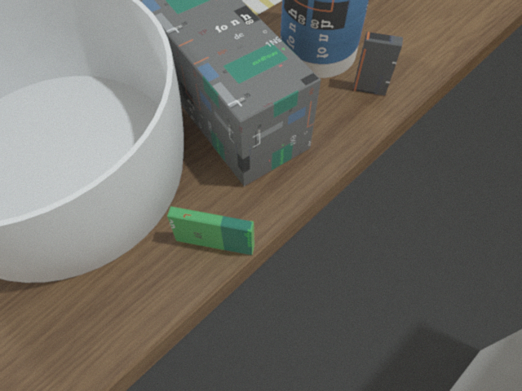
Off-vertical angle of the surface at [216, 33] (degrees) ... 90
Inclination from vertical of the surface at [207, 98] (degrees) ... 0
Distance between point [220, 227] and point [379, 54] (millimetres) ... 172
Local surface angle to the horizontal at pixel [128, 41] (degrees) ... 86
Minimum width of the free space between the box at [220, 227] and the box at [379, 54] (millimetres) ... 154
